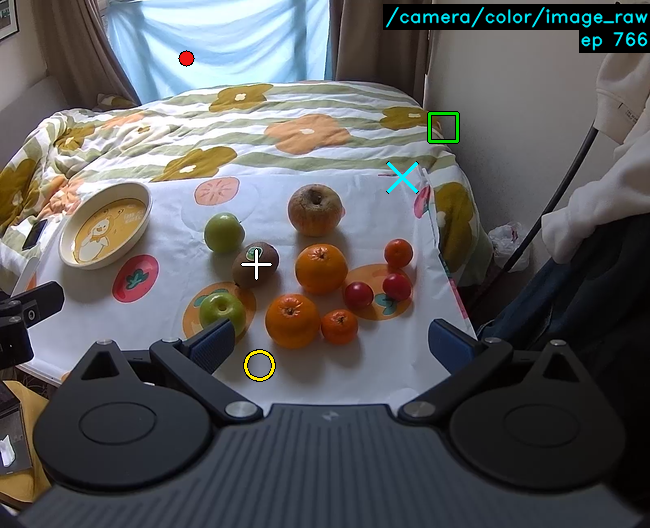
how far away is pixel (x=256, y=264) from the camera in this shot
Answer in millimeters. It's 352 millimeters away.
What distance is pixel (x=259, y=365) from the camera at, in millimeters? Depth: 305 millimeters.
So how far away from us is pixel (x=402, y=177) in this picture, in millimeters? About 517 millimeters.
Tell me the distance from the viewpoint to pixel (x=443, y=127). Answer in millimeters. Approximately 1273 millimeters.
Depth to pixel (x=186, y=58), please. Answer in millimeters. About 1337 millimeters.
